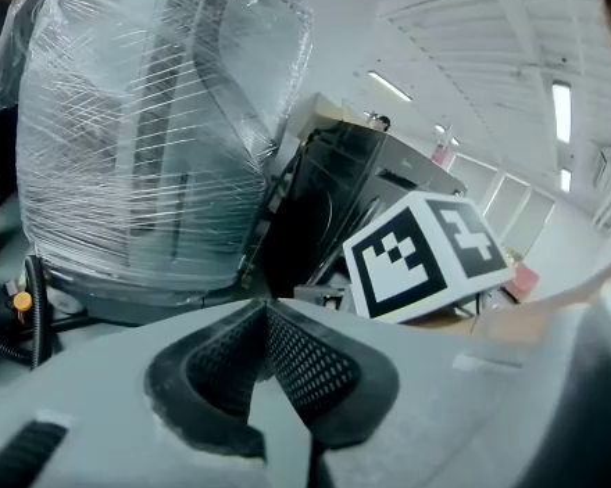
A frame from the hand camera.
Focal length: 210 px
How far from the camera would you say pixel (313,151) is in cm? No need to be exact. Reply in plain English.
91 cm, roughly.
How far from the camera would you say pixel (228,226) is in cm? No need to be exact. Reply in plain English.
50 cm, roughly.
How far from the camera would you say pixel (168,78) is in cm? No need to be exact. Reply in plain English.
23 cm, roughly.
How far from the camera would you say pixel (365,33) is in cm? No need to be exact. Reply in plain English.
138 cm, roughly.
